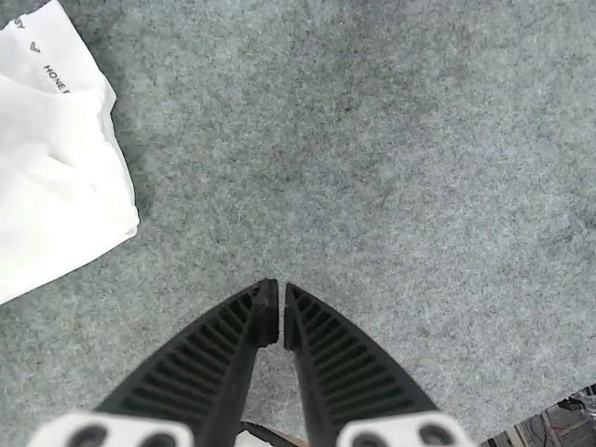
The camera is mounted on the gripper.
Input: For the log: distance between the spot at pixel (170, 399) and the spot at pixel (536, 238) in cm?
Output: 25.9 centimetres.
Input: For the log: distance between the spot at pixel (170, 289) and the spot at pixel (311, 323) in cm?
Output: 17.0 centimetres.
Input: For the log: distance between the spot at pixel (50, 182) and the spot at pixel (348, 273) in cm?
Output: 18.4 centimetres.
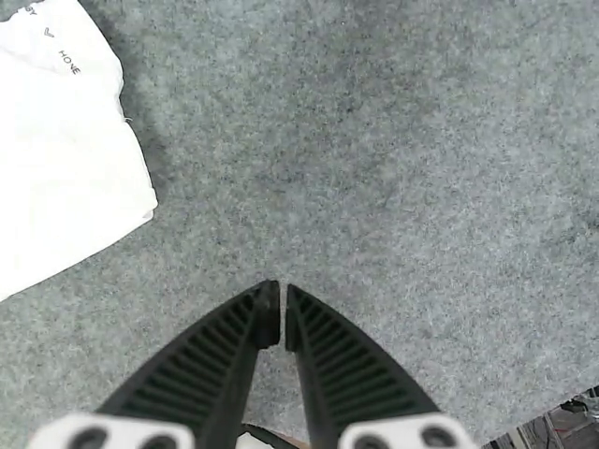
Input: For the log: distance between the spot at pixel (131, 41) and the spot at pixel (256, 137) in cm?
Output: 8.9 centimetres.
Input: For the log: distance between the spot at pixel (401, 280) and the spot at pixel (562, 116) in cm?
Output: 14.4 centimetres.
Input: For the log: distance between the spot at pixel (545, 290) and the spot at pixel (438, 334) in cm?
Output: 7.5 centimetres.
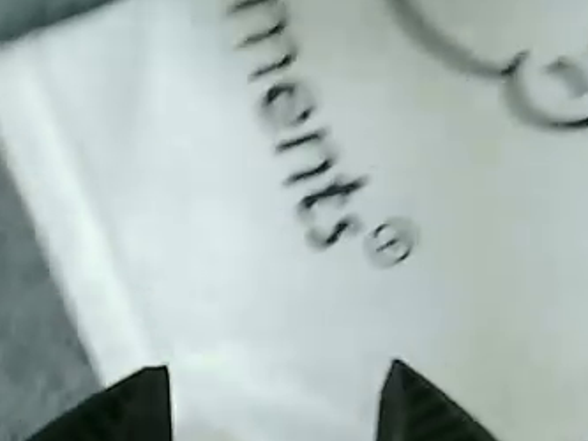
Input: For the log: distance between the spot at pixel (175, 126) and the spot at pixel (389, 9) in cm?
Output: 6.1 centimetres.
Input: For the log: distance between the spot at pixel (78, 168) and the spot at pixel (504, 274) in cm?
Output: 11.8 centimetres.
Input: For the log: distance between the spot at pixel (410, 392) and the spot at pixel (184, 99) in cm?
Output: 11.1 centimetres.
